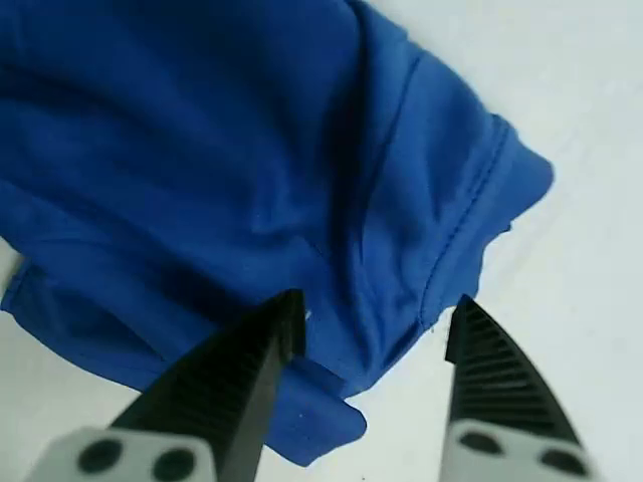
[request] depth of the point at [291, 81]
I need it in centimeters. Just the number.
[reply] 14.7
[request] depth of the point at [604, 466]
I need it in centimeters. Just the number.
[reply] 22.4
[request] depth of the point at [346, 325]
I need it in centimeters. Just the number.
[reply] 17.1
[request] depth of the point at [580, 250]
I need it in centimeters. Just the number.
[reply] 19.5
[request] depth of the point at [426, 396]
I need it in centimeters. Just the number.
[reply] 20.0
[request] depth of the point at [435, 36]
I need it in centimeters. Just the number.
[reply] 16.9
